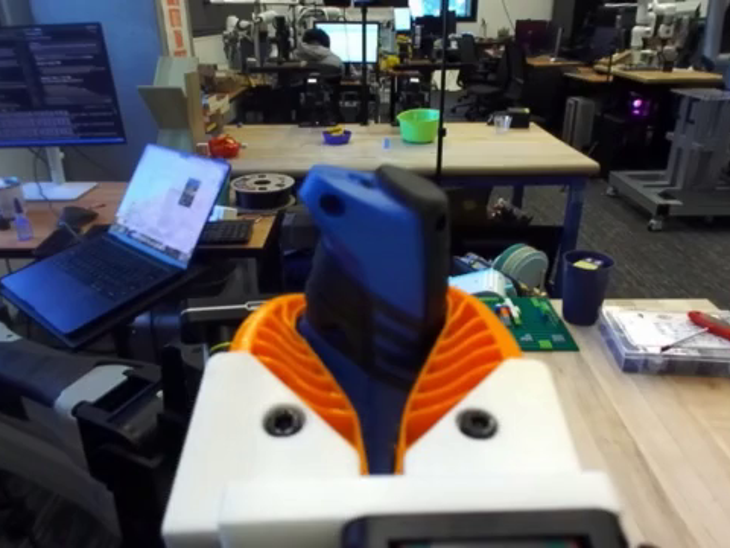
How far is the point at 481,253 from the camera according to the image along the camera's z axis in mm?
2291

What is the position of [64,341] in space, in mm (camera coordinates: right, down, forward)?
(-493, 111, 913)

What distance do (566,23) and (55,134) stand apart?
5.47m

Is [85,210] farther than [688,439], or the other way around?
[85,210]

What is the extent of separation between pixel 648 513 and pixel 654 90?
4306mm

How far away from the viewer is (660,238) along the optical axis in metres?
3.25

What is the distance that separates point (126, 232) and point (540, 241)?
159.6 centimetres

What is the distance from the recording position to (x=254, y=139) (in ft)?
8.70

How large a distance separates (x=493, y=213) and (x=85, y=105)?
1.72 metres

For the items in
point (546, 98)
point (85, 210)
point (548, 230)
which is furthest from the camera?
point (546, 98)

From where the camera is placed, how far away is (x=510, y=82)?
5691mm

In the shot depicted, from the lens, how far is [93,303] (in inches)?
38.85

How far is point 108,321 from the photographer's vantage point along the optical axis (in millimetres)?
952

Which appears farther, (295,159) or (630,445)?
(295,159)

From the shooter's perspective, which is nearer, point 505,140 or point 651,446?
point 651,446

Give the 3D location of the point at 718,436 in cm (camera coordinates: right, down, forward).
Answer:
(41.0, 18.8, 64.8)

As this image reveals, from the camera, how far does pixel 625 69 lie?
4284 mm

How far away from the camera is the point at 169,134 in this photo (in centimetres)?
229.4

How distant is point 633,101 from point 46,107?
155.83 inches

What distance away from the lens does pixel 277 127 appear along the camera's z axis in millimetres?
2909

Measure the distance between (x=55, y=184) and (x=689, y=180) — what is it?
135.27 inches

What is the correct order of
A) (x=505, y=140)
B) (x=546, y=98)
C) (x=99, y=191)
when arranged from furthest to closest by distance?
1. (x=546, y=98)
2. (x=505, y=140)
3. (x=99, y=191)

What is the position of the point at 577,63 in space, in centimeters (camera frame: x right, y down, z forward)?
(203.9, -202.9, 532.1)
